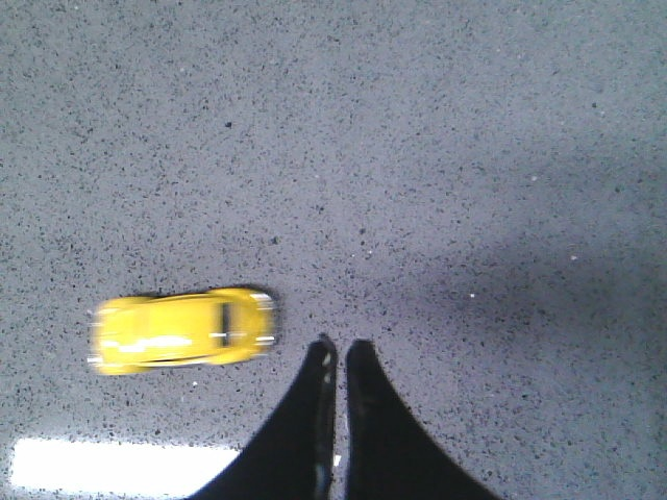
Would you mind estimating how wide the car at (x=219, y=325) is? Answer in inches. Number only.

1.7

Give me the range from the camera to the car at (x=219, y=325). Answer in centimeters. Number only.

31.1

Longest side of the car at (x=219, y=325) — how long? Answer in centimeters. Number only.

12.1

